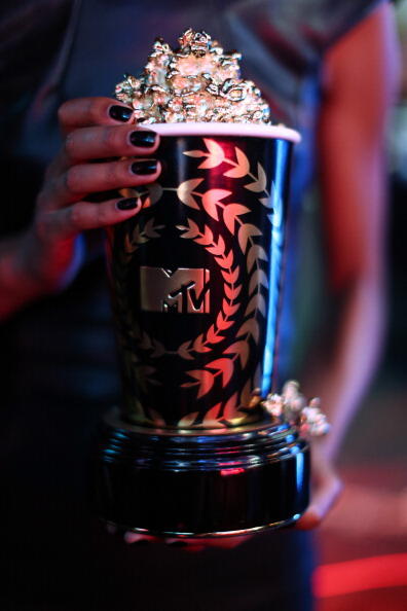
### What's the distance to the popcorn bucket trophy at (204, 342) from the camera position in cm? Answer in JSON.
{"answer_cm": 61.2}

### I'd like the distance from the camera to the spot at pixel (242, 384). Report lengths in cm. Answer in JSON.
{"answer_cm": 62.9}

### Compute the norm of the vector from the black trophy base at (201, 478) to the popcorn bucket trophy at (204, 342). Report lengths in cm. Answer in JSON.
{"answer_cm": 7.8}

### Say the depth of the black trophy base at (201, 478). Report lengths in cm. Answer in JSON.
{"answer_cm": 60.6}

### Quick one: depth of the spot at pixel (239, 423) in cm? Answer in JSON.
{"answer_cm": 63.3}

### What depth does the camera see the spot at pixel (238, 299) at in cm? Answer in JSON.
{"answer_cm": 61.4}

